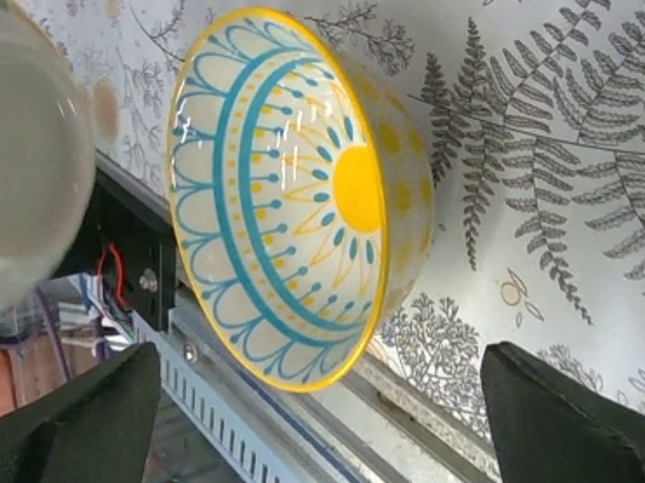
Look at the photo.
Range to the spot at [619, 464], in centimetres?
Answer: about 8.1 centimetres
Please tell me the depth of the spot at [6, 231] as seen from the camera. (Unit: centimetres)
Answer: about 16.6 centimetres
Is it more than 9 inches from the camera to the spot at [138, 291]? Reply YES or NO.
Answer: YES
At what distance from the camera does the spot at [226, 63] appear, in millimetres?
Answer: about 233 millimetres
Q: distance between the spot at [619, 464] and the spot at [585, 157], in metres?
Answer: about 0.124 metres
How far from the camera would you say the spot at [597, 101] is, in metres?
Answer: about 0.182 metres
